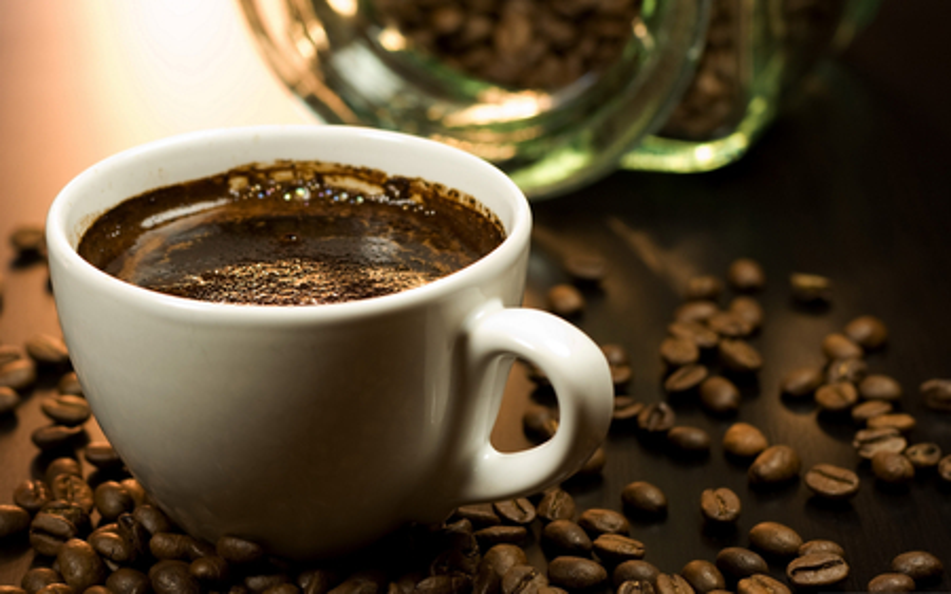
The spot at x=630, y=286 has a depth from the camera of 0.40 m.
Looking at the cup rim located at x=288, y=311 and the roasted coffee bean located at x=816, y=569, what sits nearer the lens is the cup rim.
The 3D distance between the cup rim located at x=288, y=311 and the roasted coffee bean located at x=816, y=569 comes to 0.12 m.
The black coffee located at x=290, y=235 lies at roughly 0.30 m from the camera.
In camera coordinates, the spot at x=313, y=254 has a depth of 0.29 m.
